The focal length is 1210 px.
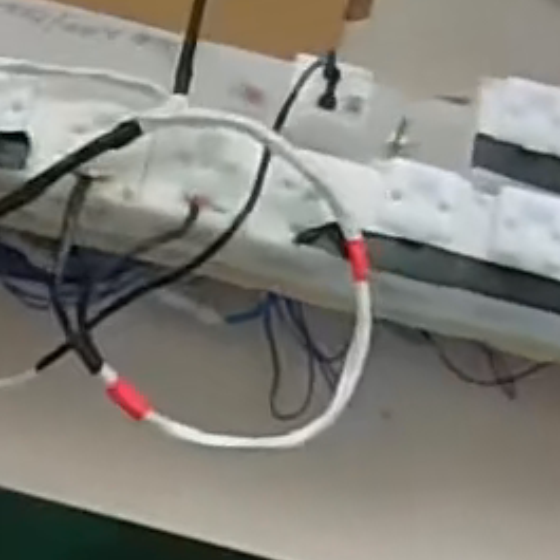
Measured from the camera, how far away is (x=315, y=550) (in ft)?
1.990

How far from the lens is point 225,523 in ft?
1.956

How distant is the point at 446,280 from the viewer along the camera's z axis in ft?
1.691

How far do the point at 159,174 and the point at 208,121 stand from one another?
0.032 meters

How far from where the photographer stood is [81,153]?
488 millimetres

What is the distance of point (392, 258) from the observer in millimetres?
514

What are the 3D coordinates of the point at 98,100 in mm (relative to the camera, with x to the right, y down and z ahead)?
(-76, -75, 503)

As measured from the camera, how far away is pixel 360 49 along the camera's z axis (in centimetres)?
66.8

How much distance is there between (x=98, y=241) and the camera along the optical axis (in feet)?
1.704

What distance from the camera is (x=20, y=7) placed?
1.852ft

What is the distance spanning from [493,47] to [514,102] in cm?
16.5

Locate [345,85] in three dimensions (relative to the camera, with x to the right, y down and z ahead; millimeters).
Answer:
(29, -84, 521)

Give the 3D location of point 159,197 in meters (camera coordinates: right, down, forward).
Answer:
(-0.050, -0.034, 0.499)

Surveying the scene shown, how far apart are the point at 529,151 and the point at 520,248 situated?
0.052m

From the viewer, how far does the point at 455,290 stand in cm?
51.9

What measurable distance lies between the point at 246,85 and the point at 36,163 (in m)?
0.124
